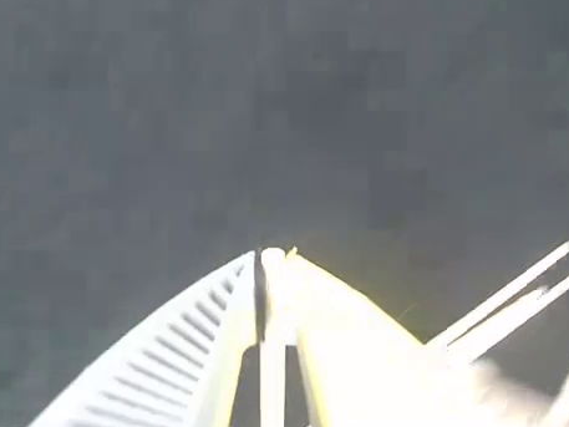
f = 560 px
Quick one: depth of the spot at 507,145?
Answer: around 0.324 metres
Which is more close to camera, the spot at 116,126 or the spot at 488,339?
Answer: the spot at 116,126
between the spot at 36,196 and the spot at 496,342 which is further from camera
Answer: the spot at 496,342
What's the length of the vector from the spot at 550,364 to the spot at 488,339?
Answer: around 0.046 metres
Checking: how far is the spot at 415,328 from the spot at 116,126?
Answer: around 0.187 metres
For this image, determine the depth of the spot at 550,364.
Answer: around 0.336 metres
